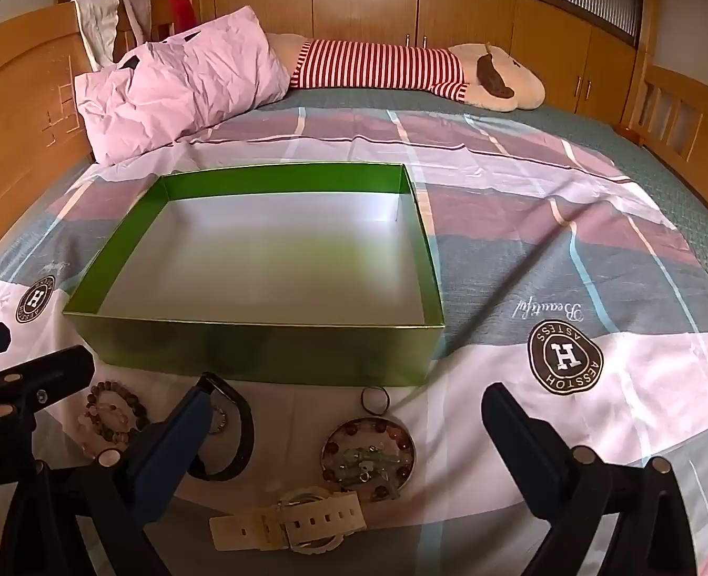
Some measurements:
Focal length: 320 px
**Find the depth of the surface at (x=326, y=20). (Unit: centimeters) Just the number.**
90.7

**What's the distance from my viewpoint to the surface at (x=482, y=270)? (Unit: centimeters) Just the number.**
31.6

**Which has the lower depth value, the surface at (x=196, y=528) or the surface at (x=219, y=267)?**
surface at (x=196, y=528)

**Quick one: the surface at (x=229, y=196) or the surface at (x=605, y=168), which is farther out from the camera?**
surface at (x=605, y=168)

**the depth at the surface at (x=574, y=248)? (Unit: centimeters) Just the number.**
34.6

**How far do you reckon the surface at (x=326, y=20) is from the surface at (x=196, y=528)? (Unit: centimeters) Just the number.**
138.6

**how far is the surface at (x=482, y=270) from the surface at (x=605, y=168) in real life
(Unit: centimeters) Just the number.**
58.8

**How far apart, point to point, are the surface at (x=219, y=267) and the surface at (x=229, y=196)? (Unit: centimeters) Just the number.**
8.7

